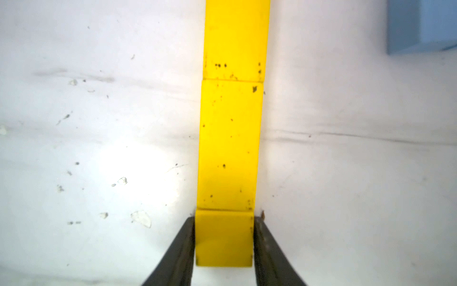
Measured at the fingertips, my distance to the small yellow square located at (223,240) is 1.3 centimetres.
